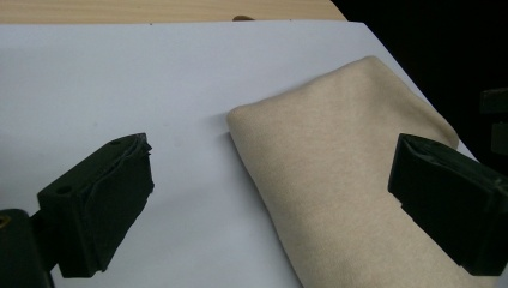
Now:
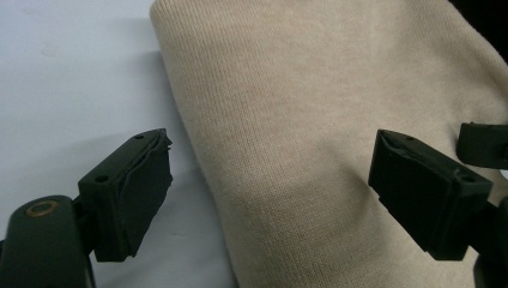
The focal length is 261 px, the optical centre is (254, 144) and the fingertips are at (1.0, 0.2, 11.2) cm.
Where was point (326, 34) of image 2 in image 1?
[321, 113]
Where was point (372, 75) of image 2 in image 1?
[352, 130]
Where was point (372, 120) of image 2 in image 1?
[353, 161]
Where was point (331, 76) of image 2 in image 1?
[326, 139]
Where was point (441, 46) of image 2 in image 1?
[396, 106]
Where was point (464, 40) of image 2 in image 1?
[409, 101]
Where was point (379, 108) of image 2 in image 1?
[358, 152]
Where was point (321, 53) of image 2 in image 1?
[319, 126]
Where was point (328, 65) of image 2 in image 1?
[324, 132]
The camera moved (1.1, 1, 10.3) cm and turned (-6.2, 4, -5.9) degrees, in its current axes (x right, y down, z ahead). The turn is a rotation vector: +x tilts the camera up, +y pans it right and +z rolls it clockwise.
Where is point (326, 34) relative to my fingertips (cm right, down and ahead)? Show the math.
Match in image 1: (321, 113)
Lens distortion: small
With the camera's turn undone = (321, 113) rotated by (6.2, -4, 5.9) degrees = (307, 91)
Shift in y = 91 - 34 = 57 px
Pixels from centre = 91 - 144 = -53 px
Depth = (focal length * move down - pixels from centre * move ahead) / shift = (261 * 1 - (-53) * 10.3) / 57 = (261 - (-545.9)) / 57 = 806.9 / 57 = 14.2 cm
Right of the camera = (x - centre x) * depth / focal length = (326 - 254) * 14.2 / 261 = 3.9 cm
Down from the camera = (y - centre y) * depth / focal length = (34 - 144) * 14.2 / 261 = -6.0 cm
From the fingertips = (right, down, depth) - fingertips = (3.9, -6.0, 14.2) - (1.0, 0.2, 11.2) = (2.9, -6.2, 3.0) cm
Is that point where the fingertips would close? no
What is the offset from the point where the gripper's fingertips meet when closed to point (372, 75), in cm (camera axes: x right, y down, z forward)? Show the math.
Match in image 1: (352, 130)
Lens distortion: small
With the camera's turn undone = (352, 130) rotated by (6.2, -4, 5.9) degrees = (335, 111)
Shift in x = 335 - 372 = -37 px
Pixels from centre = 335 - 254 = 81 px
Depth = (focal length * move right - pixels from centre * move ahead) / shift = (261 * 1.1 - 81 * 10.3) / (-37) = (287.1 - 834.3) / (-37) = -547.2 / (-37) = 14.8 cm
Right of the camera = (x - centre x) * depth / focal length = (372 - 254) * 14.8 / 261 = 6.7 cm
Down from the camera = (y - centre y) * depth / focal length = (75 - 144) * 14.8 / 261 = -3.9 cm
From the fingertips = (right, down, depth) - fingertips = (6.7, -3.9, 14.8) - (1.0, 0.2, 11.2) = (5.7, -4.1, 3.6) cm
Is that point where the fingertips would close? no
